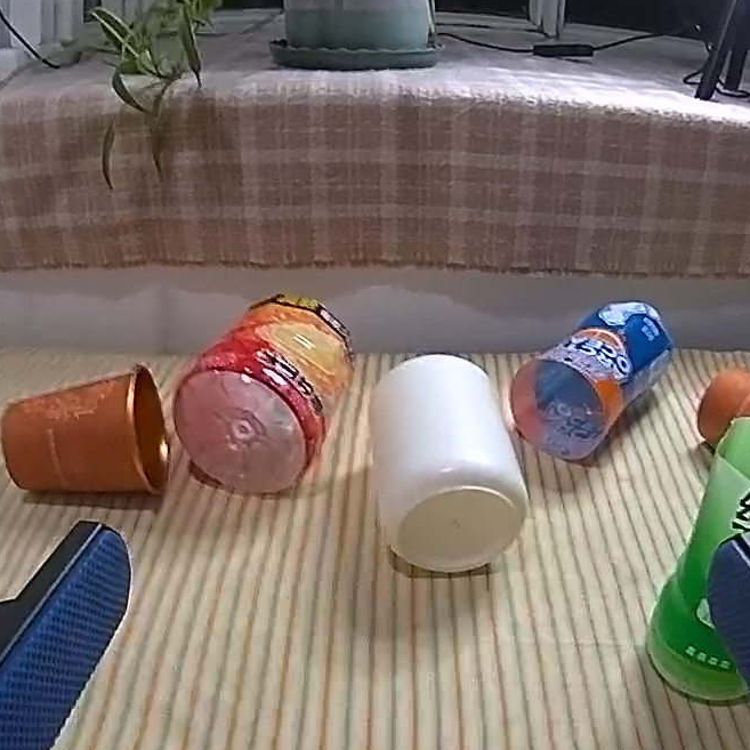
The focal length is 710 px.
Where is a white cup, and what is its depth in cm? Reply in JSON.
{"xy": [442, 456], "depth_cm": 30.6}
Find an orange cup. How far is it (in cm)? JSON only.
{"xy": [80, 440], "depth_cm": 32.8}
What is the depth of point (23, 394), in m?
0.44
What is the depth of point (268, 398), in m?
0.34
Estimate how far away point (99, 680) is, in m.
0.25
